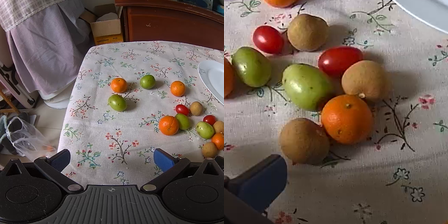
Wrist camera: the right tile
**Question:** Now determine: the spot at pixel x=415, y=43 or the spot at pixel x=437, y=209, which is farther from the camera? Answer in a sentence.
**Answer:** Between the spot at pixel x=437, y=209 and the spot at pixel x=415, y=43, the one that lies farther from the camera is the spot at pixel x=415, y=43.

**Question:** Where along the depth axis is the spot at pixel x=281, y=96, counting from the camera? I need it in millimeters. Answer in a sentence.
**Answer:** The range from the camera to the spot at pixel x=281, y=96 is 218 mm.

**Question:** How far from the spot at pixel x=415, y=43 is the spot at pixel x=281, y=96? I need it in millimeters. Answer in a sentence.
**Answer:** The real-world distance between the spot at pixel x=281, y=96 and the spot at pixel x=415, y=43 is approximately 103 mm.

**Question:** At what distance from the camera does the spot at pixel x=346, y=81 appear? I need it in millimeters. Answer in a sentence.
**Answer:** The camera is separated from the spot at pixel x=346, y=81 by 198 mm.

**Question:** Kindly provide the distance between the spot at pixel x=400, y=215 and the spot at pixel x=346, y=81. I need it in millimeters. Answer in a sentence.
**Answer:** The real-world distance between the spot at pixel x=400, y=215 and the spot at pixel x=346, y=81 is approximately 88 mm.

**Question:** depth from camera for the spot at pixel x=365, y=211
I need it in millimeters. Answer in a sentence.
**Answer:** From where the picture was taken, the spot at pixel x=365, y=211 is about 176 mm away.

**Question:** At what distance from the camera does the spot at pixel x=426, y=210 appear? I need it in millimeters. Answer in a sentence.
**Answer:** From the lens, the spot at pixel x=426, y=210 is about 172 mm away.

